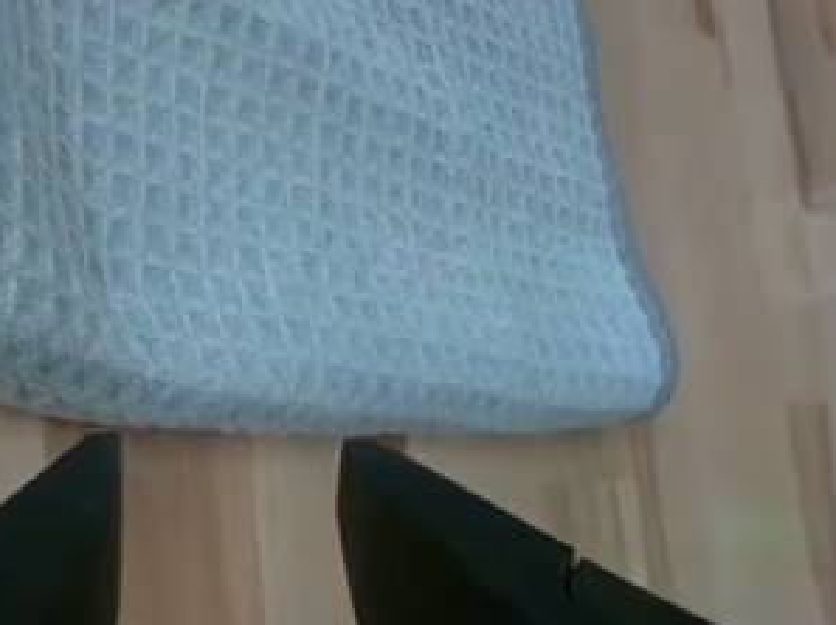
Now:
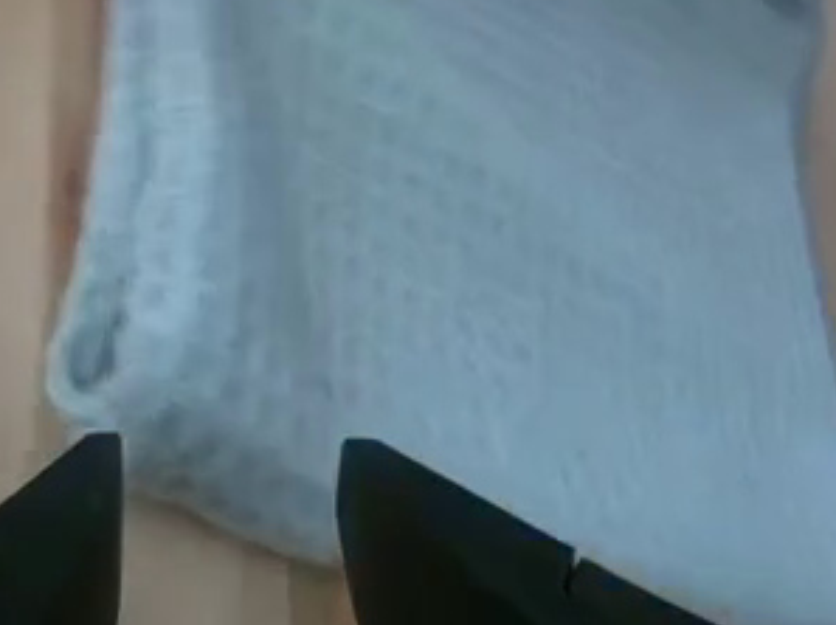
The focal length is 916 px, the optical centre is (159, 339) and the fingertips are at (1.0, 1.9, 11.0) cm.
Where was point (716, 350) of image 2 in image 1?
[497, 176]
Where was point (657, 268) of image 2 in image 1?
[439, 99]
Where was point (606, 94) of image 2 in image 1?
out of view
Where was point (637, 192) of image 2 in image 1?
[429, 20]
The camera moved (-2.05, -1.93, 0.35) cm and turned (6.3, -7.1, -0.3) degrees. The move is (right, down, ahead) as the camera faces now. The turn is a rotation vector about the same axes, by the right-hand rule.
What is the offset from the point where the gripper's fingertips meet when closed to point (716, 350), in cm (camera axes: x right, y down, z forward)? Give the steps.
In image 1: (497, 176)
Lens distortion: small
Without the rotation = (497, 176) rotated by (-6.3, 7.1, 0.3) degrees = (628, 274)
Shift in x = 628 - 716 = -88 px
Pixels from centre = 628 - 159 = 469 px
Depth = (focal length · move right - pixels from centre · move ahead) / shift = (916 · (-2.05) - 469 · 0.35) / (-88) = (-1877.8 - 164.15) / (-88) = -2041.95 / (-88) = 23.2 cm
Right of the camera ≈ 14.3 cm
Down from the camera ≈ 0.3 cm
Offset = (right, down, depth) - fingertips = (14.3, 0.3, 23.2) - (1.0, 1.9, 11.0) = (13.3, -1.6, 12.2) cm
Between the fingers? no
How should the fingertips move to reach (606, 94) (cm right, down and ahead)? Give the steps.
In image 1: out of view, so can't triangulate
Depth ≈ 23.0 cm
Right of the camera = (x - centre x) · depth / focal length = (606 - 159) · 23.0 / 916 = 11.2 cm
Down from the camera = (y - centre y) · depth / focal length = (94 - 339) · 23.0 / 916 = -6.2 cm
Offset = (right, down, depth) - fingertips = (11.2, -6.2, 23.0) - (1.0, 1.9, 11.0) = (10.2, -8.1, 12.0) cm
Between the fingers? no
